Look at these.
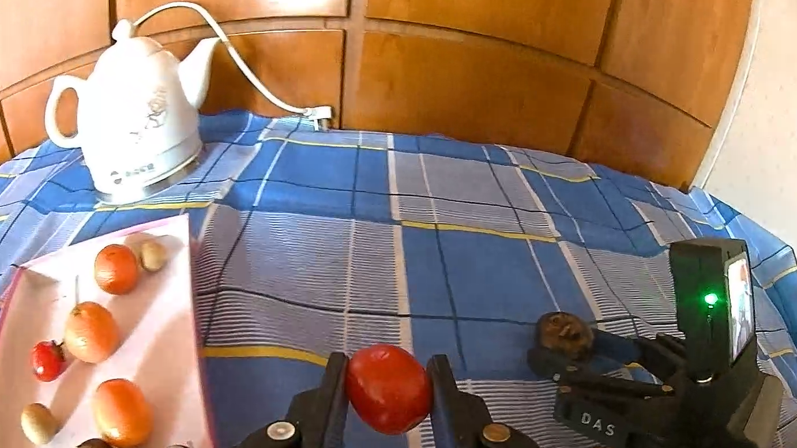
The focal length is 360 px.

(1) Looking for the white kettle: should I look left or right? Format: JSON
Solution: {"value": "left"}
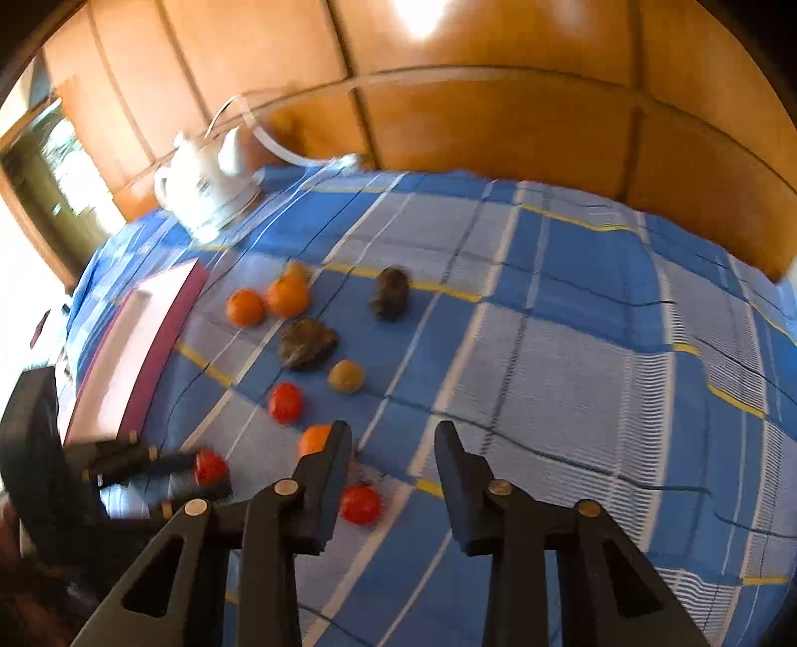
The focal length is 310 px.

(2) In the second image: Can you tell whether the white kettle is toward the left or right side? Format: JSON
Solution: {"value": "left"}
